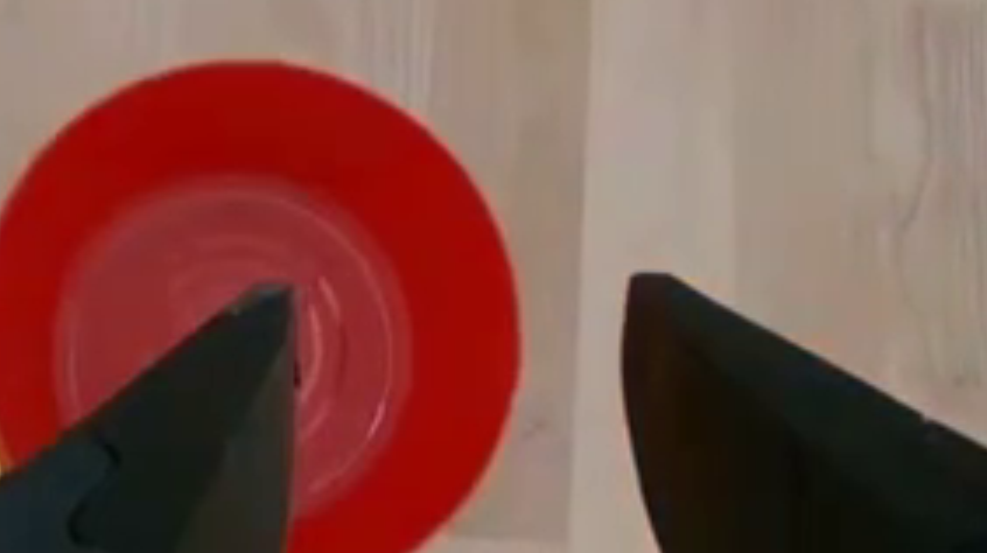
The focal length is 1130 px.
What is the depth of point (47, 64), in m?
0.300
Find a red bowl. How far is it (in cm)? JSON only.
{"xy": [246, 173], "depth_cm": 28.9}
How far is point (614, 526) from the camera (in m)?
0.289
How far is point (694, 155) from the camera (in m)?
0.330
